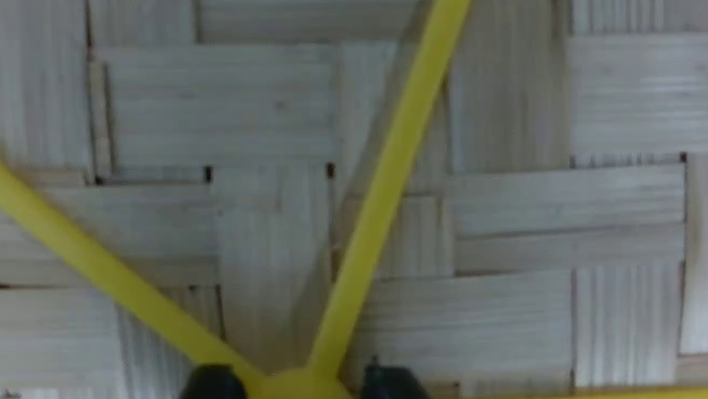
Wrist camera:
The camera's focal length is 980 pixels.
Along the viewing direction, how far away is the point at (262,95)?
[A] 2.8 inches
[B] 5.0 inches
B
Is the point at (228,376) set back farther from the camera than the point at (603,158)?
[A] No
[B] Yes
A
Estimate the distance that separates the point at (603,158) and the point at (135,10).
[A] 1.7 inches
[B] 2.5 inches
B
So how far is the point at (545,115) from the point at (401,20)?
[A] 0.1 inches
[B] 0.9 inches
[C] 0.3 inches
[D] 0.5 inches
B
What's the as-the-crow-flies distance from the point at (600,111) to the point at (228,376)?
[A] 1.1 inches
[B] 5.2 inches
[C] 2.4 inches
C
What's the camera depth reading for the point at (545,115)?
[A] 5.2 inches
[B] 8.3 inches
A
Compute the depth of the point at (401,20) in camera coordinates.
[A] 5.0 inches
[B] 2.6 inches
A
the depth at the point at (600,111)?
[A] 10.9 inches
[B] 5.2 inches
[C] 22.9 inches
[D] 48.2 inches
B
